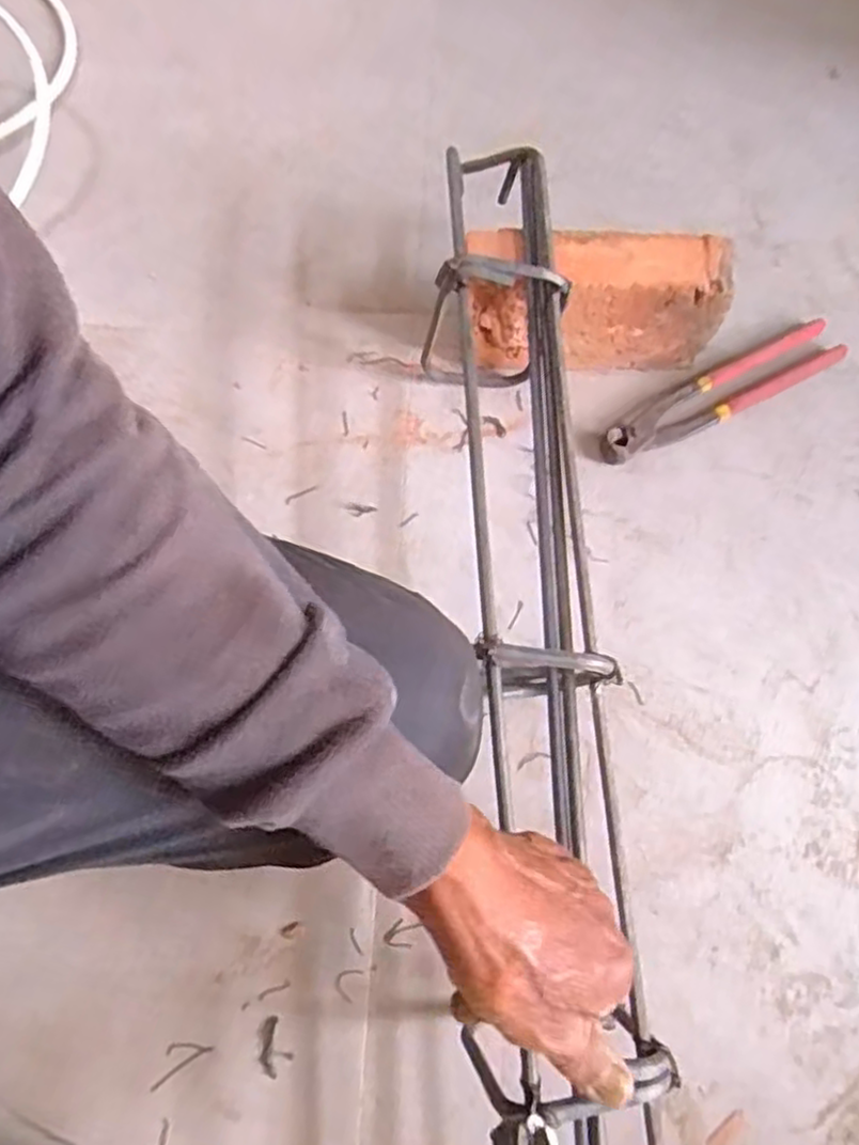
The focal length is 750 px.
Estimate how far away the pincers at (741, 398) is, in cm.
60.0
